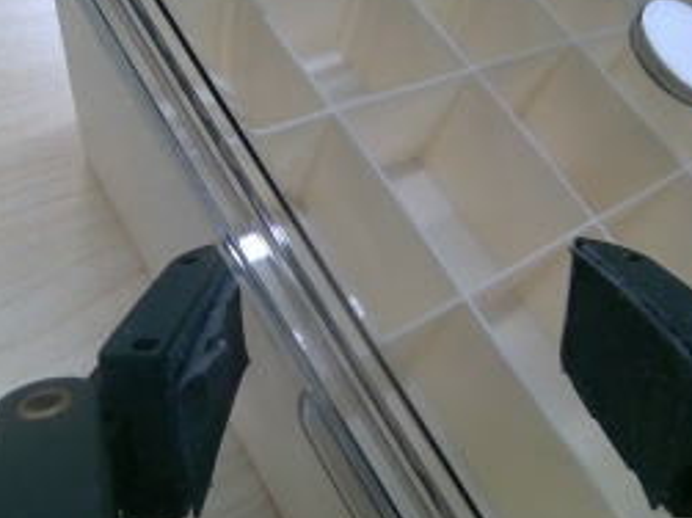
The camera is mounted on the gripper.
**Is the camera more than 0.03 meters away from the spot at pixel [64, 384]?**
Yes.

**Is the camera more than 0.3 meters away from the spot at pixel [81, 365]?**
No.

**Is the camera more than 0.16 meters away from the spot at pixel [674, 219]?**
Yes.

